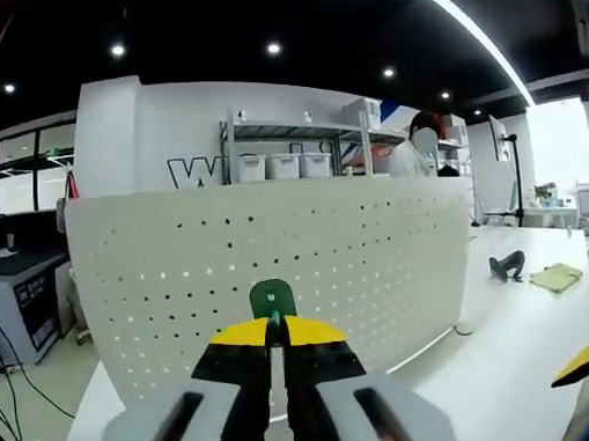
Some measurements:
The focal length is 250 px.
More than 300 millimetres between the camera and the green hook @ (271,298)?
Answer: no
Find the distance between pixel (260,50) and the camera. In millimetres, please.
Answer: around 2442 millimetres
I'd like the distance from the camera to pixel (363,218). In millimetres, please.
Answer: around 328 millimetres
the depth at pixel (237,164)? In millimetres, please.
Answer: around 2085 millimetres
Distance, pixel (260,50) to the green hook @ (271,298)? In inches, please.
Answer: around 124.1 inches
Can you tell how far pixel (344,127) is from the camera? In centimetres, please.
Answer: around 257.1 centimetres
